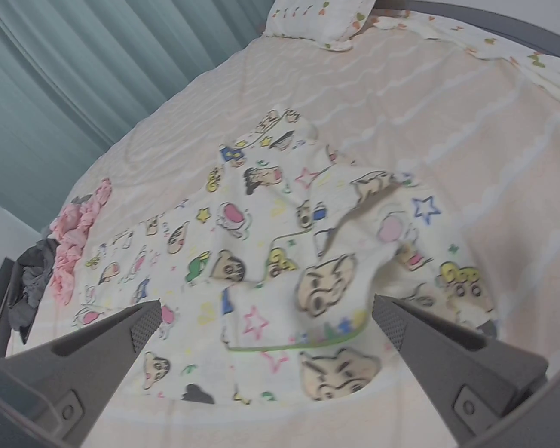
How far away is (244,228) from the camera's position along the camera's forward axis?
0.268 meters

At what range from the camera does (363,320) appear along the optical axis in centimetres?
14.6

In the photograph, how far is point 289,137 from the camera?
0.983 feet

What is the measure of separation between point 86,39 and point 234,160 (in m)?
1.533

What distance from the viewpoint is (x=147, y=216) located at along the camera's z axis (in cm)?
38.9

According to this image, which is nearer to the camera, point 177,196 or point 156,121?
point 177,196

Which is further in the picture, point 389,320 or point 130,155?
point 130,155

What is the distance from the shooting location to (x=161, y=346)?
0.699 ft

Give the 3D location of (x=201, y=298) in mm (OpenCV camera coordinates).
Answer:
(-80, 78, 219)

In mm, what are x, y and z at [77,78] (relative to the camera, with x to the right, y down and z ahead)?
(-1314, -904, 897)

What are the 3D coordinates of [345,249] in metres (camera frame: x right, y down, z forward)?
(0.057, 0.022, 0.191)

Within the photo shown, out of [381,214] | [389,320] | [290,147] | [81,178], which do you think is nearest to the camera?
[389,320]

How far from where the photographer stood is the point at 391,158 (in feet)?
0.746

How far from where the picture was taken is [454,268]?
0.150 m

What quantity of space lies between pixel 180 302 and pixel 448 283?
257 millimetres

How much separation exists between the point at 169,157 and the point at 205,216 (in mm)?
312

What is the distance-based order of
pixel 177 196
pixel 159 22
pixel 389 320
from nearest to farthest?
pixel 389 320, pixel 177 196, pixel 159 22

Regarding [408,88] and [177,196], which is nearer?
[408,88]

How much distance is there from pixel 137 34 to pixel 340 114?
56.61 inches

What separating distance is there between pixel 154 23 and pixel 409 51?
1398 millimetres

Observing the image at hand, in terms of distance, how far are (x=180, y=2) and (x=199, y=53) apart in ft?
1.112

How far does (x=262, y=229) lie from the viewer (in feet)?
0.823

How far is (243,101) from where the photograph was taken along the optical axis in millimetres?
486
